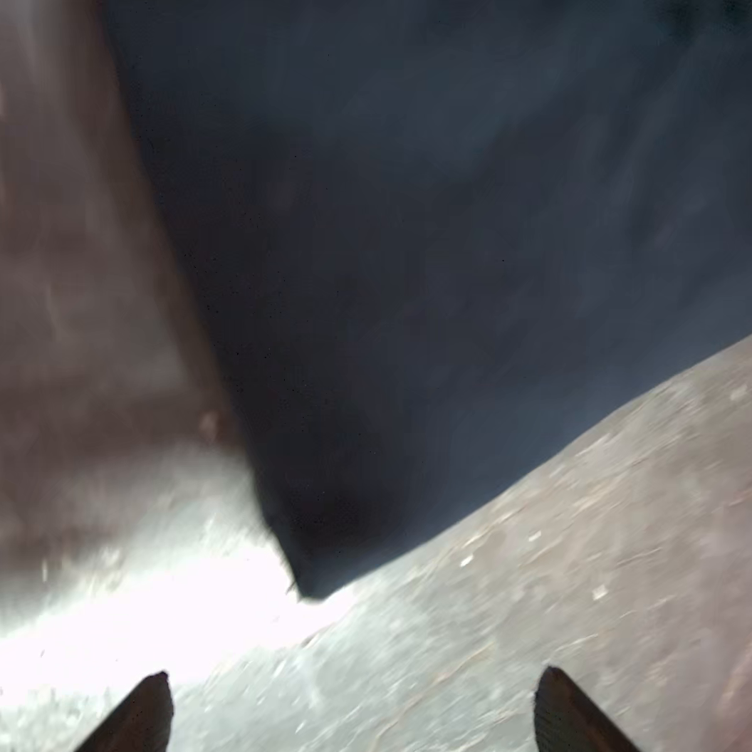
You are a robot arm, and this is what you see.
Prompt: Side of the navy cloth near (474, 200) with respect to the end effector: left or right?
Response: right

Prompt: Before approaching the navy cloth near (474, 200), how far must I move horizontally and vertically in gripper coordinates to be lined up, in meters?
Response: right: 0.040, up: 0.079

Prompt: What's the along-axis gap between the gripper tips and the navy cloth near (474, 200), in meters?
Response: 0.100

